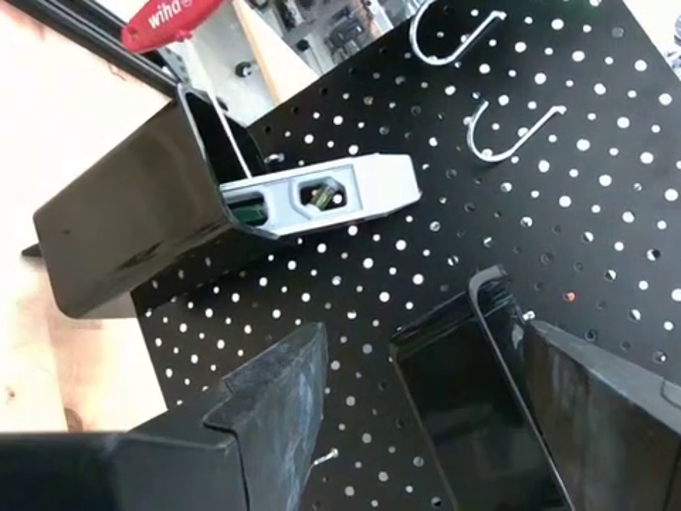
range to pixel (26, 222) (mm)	368
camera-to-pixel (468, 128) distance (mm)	264
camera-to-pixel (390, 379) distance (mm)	291
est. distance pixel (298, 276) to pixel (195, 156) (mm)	107
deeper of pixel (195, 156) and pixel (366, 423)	pixel (366, 423)
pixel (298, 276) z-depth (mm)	322
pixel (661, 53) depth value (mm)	252
